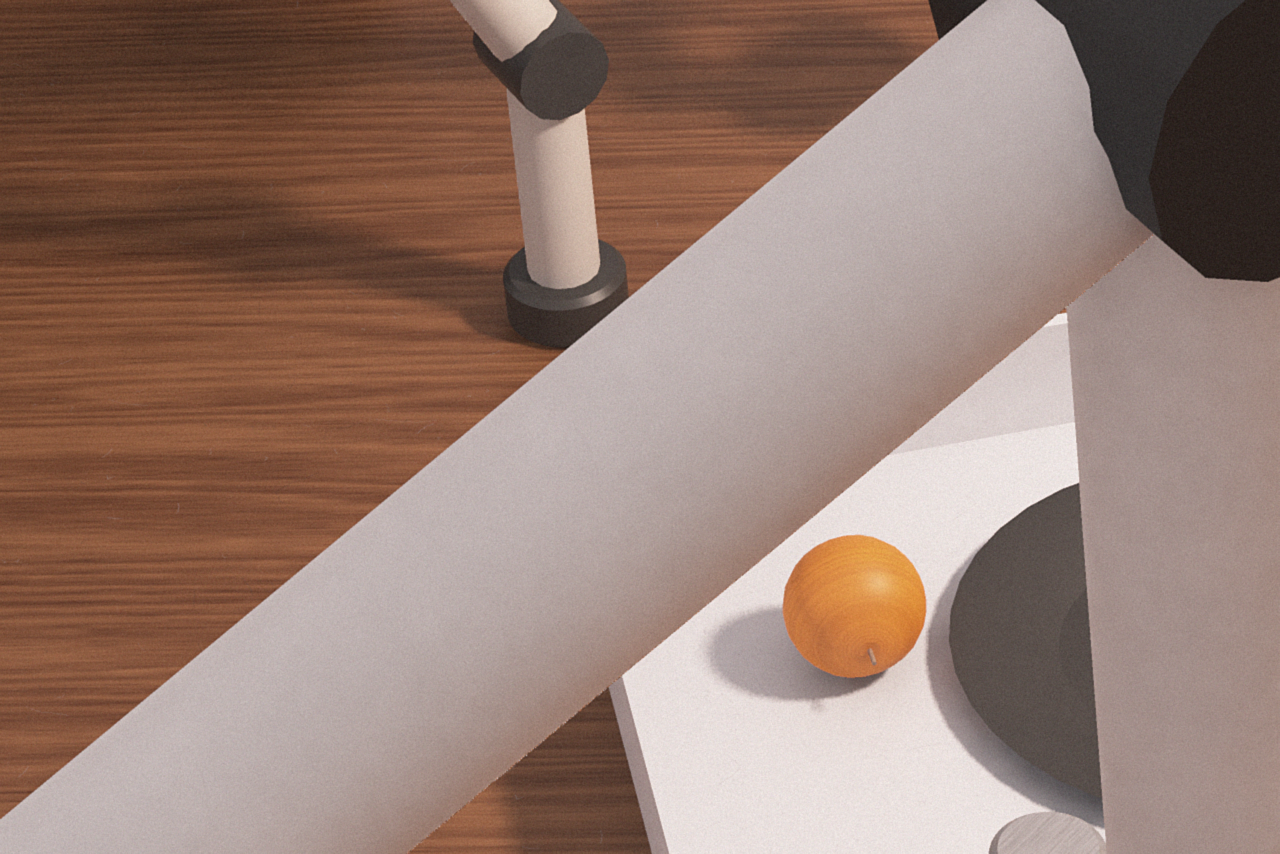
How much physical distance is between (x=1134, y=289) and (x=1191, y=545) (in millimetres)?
92

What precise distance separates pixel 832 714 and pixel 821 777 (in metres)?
0.046

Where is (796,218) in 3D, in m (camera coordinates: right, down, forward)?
(0.039, -0.052, 0.907)

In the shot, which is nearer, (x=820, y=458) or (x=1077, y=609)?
(x=820, y=458)

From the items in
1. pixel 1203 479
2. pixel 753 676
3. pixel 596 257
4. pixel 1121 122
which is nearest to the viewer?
pixel 1121 122

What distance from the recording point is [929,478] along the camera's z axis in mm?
1998

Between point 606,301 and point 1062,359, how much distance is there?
0.277 metres

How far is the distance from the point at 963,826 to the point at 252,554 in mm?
445

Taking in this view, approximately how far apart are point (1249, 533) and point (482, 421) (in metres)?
0.226

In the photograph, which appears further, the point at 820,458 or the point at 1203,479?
the point at 1203,479

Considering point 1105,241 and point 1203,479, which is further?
point 1203,479

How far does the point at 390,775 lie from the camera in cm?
90.3

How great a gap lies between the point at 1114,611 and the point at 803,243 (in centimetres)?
20.2

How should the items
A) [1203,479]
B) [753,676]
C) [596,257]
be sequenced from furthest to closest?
[596,257] → [753,676] → [1203,479]

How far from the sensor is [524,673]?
0.903m

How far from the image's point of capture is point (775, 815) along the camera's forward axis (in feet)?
5.934

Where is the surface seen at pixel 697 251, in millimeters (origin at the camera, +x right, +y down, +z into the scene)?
(15, -45, 923)

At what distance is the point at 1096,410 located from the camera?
39.27 inches

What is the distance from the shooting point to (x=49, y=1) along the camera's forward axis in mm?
2449

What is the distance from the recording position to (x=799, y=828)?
70.88 inches

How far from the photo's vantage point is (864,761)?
183.3 cm

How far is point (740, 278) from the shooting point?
0.904m

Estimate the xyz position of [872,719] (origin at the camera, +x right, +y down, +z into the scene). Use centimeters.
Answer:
(12.0, 15.1, 185.6)
